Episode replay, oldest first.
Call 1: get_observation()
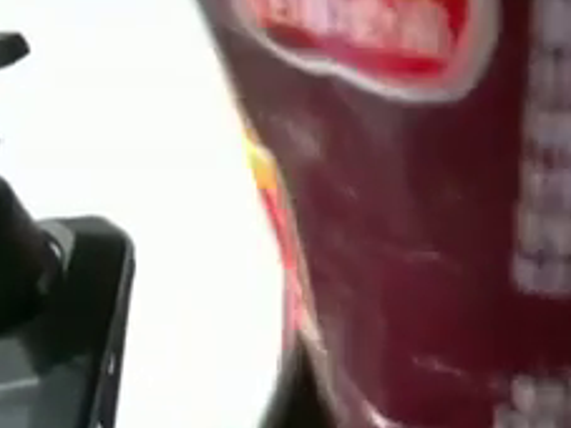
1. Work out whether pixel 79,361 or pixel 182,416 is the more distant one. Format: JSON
{"result": "pixel 182,416"}
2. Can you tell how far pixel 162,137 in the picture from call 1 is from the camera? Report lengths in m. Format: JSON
{"result_m": 2.10}
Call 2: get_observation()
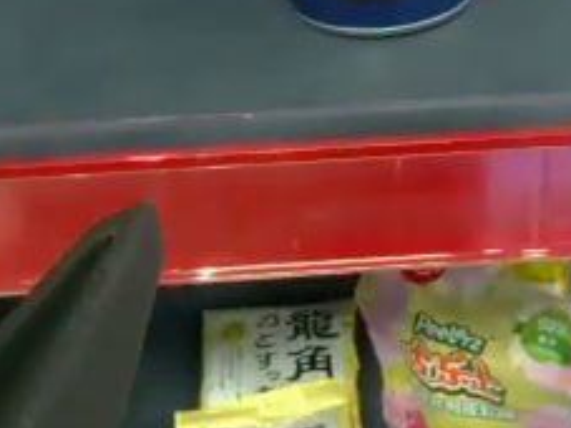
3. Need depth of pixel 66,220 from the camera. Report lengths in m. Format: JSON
{"result_m": 0.30}
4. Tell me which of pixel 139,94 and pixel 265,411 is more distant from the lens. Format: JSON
{"result": "pixel 265,411"}
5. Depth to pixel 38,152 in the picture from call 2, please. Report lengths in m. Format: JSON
{"result_m": 0.29}
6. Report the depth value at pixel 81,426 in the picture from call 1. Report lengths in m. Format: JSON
{"result_m": 0.46}
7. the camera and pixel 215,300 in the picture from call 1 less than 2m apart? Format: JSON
{"result": true}
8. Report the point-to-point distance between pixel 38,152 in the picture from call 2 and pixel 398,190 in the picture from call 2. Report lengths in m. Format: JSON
{"result_m": 0.12}
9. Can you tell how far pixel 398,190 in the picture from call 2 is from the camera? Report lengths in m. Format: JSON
{"result_m": 0.27}
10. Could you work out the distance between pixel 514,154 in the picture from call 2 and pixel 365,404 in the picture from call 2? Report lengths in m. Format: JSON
{"result_m": 0.47}
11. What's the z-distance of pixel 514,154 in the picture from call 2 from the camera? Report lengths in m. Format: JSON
{"result_m": 0.25}
